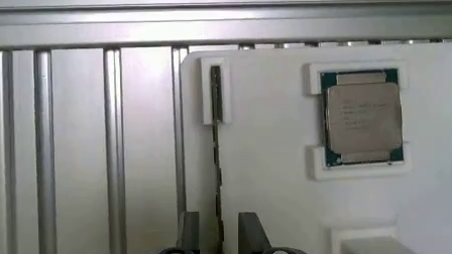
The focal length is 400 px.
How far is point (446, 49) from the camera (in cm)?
23.7
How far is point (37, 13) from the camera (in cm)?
23.0
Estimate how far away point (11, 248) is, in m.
0.222
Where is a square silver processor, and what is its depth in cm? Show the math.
Pixel: (363, 111)
Endpoints: (361, 84), (366, 160)
Size in the image = √((366 - 361)² + (160 - 84)²) = 76 px
Real size ≈ 4.2 cm
Distance from the camera = focal length · real size / size in the image = 400 · 4.2 / 76 = 22.1 cm
